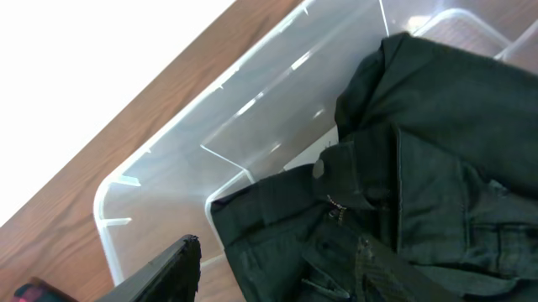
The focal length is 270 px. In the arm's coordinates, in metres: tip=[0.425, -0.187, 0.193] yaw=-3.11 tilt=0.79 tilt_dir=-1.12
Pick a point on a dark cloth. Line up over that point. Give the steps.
Dark cloth: at (426, 179)
Spot straight below the gripper: (335, 233)
Error right in the image: about 0.065 m
Error up in the image: about 0.036 m
Image right, in the arm's axes = (cos(yaw), sin(yaw)) = (cos(-3.11), sin(-3.11)) = (-1.000, -0.032)
Image up, in the arm's axes = (-sin(yaw), cos(yaw)) = (0.032, -1.000)
Move = error right * image right + error up * image up = 0.065 * (-1.000, -0.032) + 0.036 * (0.032, -1.000) = (-0.064, -0.038) m
Target = tip + move = (0.425, -0.187) + (-0.064, -0.038) = (0.361, -0.225) m
Length of the move = sqrt((-0.064)^2 + (-0.038)^2) = 0.074 m
Lined up to begin with (within 0.02 m)? 0.074 >= 0.02, so no
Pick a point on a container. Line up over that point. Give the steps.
Container: at (253, 129)
Spot straight below the gripper: (335, 233)
Error right in the image: about -0.074 m
Error up in the image: about 0.096 m
Image right, in the arm's axes = (cos(yaw), sin(yaw)) = (cos(-3.11), sin(-3.11)) = (-1.000, -0.032)
Image up, in the arm's axes = (-sin(yaw), cos(yaw)) = (0.032, -1.000)
Move = error right * image right + error up * image up = -0.074 * (-1.000, -0.032) + 0.096 * (0.032, -1.000) = (0.077, -0.094) m
Target = tip + move = (0.425, -0.187) + (0.077, -0.094) = (0.502, -0.281) m
Length of the move = sqrt(0.077^2 + (-0.094)^2) = 0.122 m
Lined up to begin with (within 0.02 m)? 0.122 >= 0.02, so no
